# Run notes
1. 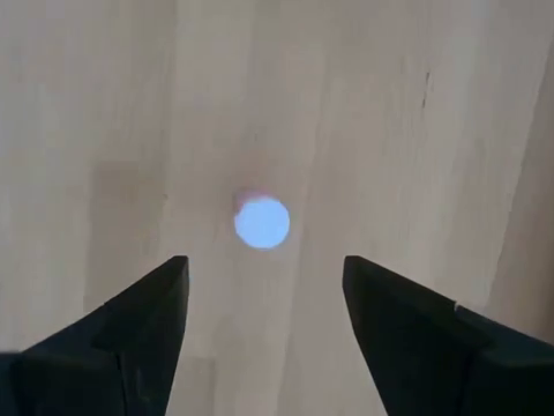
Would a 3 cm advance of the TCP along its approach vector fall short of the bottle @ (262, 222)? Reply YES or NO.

YES

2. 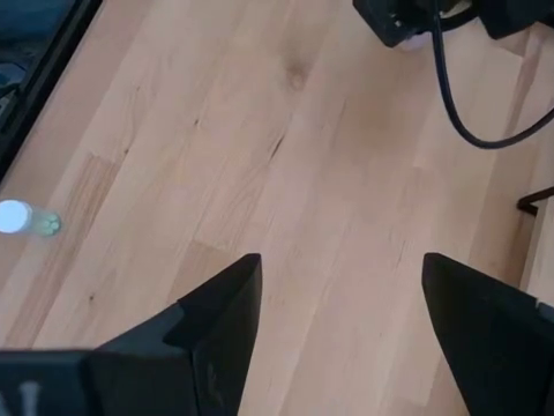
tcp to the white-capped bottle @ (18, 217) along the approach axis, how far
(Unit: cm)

Approx. 18.1 cm

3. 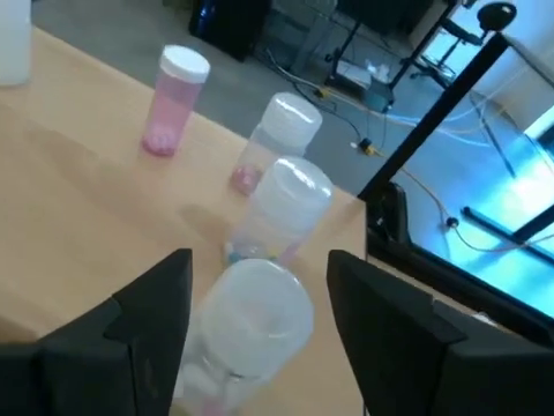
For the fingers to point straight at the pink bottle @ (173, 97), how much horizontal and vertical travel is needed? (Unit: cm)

4.3 cm left / 3.8 cm up

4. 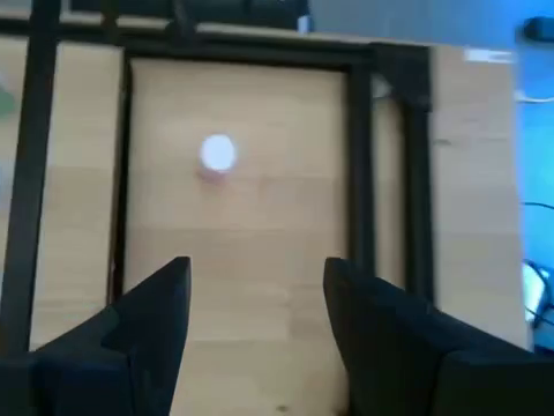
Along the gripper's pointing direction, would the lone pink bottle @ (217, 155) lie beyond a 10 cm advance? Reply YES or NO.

YES

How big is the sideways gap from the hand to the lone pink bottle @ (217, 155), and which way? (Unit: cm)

2.0 cm left

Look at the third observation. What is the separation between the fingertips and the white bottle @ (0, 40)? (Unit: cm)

Approx. 20.7 cm

